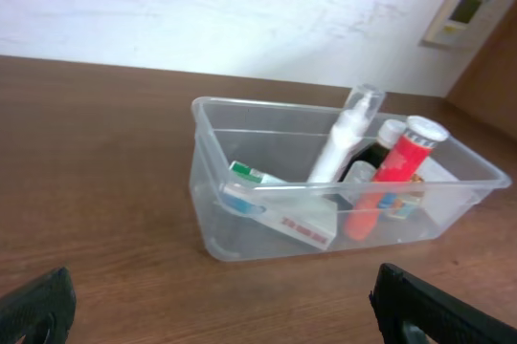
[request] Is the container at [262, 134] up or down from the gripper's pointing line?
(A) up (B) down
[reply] B
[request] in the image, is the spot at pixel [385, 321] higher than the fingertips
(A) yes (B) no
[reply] B
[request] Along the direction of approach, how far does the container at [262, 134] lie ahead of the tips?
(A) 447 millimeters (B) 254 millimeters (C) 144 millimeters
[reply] B
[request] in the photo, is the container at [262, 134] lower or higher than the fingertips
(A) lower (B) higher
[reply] B
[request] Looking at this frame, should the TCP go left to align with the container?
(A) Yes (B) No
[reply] B
